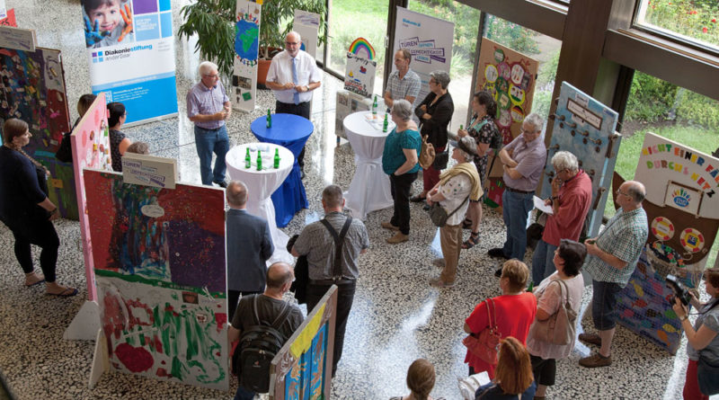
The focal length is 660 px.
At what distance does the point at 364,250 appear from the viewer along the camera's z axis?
500cm

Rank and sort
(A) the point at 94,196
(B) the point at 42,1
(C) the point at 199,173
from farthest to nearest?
(B) the point at 42,1, (C) the point at 199,173, (A) the point at 94,196

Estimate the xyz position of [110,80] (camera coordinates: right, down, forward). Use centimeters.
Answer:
(-337, -162, 891)

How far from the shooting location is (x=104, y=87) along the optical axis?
8.89m

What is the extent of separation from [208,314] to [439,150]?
3921mm

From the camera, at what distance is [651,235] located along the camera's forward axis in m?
5.50

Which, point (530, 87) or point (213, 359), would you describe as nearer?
point (213, 359)

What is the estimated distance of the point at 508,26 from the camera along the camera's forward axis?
8133 mm

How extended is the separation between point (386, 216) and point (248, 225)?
3049 millimetres

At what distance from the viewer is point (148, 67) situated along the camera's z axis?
362 inches

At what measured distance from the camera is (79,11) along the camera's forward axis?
14945 millimetres

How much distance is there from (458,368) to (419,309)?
81cm

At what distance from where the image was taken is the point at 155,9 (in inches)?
349

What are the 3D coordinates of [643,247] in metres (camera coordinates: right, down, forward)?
(2.28, 0.38, 5.27)

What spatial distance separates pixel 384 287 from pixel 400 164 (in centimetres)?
127

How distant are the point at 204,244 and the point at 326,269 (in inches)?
35.5

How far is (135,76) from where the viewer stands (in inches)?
359

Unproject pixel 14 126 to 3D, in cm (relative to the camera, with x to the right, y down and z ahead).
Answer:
(-277, -59, 528)

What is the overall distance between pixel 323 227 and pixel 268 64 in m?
6.86

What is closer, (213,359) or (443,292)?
(213,359)

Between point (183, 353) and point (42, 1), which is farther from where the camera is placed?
point (42, 1)

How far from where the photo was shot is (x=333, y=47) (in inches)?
457

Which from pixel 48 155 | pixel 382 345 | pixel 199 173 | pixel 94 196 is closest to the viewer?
pixel 94 196
